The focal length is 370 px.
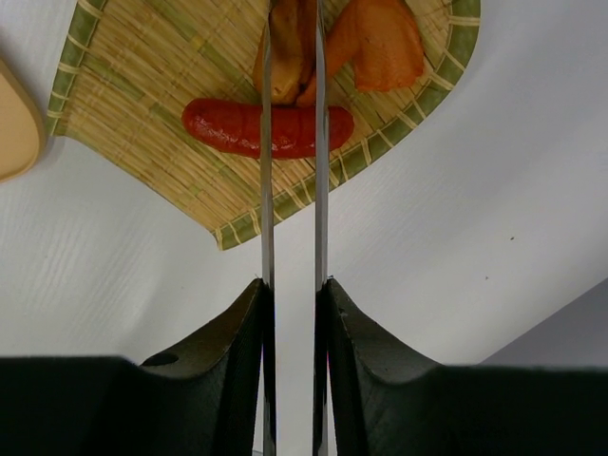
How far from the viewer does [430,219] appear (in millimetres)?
286

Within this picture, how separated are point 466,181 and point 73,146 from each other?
0.882ft

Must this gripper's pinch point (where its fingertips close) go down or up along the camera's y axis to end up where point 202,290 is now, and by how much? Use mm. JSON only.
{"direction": "down", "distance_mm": 30}

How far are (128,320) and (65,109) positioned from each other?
201 millimetres

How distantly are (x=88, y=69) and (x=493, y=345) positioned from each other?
1.365 feet

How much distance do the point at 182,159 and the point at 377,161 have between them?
0.128 metres

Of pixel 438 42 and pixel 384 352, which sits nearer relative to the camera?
pixel 384 352

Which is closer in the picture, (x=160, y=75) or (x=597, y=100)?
(x=160, y=75)

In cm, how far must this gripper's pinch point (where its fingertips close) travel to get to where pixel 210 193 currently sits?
11.4

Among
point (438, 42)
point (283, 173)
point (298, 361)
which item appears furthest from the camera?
point (298, 361)

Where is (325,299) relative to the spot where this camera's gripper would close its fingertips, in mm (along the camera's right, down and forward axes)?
(12, 5, -13)

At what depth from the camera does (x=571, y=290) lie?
0.343m

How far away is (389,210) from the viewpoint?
0.279 metres

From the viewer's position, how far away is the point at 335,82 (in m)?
0.213

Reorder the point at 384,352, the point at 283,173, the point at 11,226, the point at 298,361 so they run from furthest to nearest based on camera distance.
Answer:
the point at 298,361
the point at 11,226
the point at 283,173
the point at 384,352

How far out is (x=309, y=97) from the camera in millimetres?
210

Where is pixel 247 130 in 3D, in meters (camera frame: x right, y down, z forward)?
(-0.031, -0.055, 0.205)

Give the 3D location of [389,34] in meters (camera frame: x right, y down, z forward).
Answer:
(0.043, -0.098, 0.185)

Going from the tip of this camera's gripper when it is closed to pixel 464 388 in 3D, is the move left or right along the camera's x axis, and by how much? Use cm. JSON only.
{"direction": "right", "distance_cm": 1.8}

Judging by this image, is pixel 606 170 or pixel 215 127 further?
pixel 606 170

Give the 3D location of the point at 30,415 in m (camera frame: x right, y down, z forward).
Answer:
(-0.023, 0.015, 0.031)

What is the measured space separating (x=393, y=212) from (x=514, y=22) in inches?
5.39

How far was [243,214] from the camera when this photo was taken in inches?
9.63

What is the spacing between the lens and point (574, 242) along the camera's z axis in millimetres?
309

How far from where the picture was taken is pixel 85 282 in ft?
0.995

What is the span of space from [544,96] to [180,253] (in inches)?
10.90

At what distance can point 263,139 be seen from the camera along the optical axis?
0.683 feet
